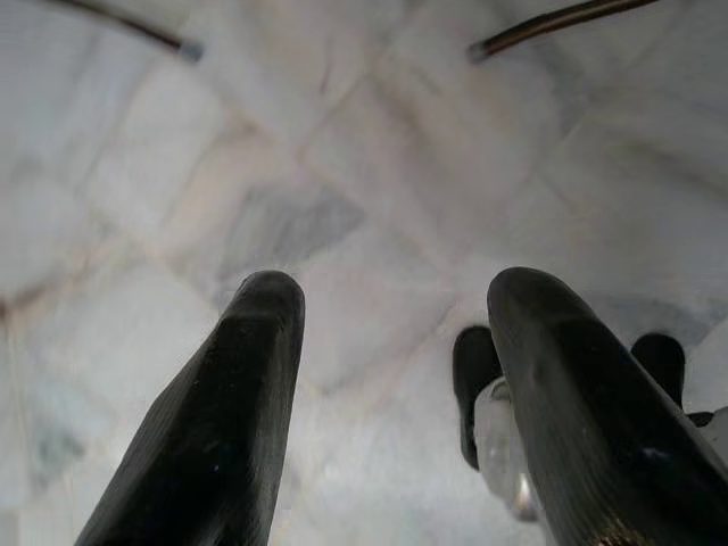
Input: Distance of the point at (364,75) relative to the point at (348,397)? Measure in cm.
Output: 46.7 cm
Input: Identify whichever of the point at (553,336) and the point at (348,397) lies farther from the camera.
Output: the point at (348,397)
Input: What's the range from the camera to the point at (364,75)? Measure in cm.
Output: 67.5 cm
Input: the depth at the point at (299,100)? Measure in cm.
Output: 68.4 cm
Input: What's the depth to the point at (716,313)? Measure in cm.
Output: 61.1 cm
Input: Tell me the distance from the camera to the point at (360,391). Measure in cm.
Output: 65.6 cm
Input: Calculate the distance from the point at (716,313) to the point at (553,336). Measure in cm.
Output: 70.0 cm
